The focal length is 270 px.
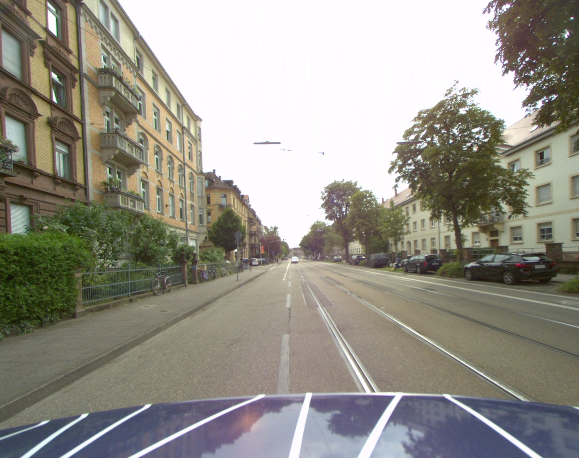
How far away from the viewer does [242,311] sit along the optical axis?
8710 millimetres

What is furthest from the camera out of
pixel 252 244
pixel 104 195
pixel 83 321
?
pixel 252 244

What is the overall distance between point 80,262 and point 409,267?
20.4 m

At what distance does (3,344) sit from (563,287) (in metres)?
15.6

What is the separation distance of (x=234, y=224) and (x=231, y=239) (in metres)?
2.28

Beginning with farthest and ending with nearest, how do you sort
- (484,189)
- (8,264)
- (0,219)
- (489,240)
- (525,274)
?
(489,240) → (484,189) → (0,219) → (525,274) → (8,264)

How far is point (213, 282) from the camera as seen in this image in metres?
17.7

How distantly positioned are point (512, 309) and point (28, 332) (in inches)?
454

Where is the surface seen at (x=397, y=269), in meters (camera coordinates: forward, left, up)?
(23.76, -10.03, -3.76)

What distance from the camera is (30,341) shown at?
583 centimetres

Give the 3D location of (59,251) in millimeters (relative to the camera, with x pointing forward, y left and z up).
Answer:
(6986, 5576, -594)

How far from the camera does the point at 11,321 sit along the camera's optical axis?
19.2 ft

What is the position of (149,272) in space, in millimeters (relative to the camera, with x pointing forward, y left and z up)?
(12029, 6003, -1921)

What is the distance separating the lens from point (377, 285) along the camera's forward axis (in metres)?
12.6

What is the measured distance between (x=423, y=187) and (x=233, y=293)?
15.0 metres

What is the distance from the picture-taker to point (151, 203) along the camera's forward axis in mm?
24146

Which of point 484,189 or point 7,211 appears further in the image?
point 484,189

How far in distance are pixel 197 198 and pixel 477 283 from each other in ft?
103

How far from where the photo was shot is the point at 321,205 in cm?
4874

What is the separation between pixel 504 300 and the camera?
25.1 feet

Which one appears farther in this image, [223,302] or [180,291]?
[180,291]

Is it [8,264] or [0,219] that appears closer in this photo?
[8,264]

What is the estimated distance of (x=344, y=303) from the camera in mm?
8514
